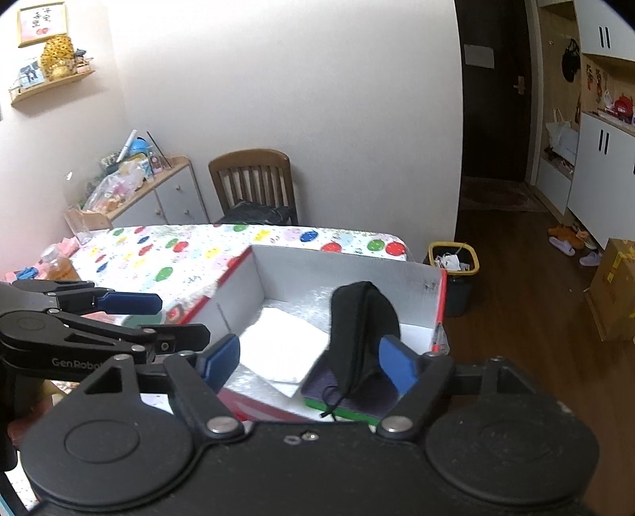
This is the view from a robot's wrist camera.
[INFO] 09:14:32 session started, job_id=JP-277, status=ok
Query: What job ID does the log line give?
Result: The job ID is JP-277.
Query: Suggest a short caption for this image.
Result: Gripper facing an open box on a dotted tablecloth
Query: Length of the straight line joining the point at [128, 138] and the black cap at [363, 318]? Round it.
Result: 162 centimetres
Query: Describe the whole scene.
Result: A black gripper reaches toward a table covered with a colourful dotted cloth, where an open box holds a black pouch and some white material. Behind the table are a wooden chair, a cluttered cabinet and a small wall shelf. On the right, a dark wooden floor leads past white cupboards and shoes to a dark door.
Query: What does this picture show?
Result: It shows a black gripper with blue pads in front of an open box on a table with a polka-dot cover, inside a home.
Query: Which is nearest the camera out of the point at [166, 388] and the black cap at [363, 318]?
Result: the point at [166, 388]
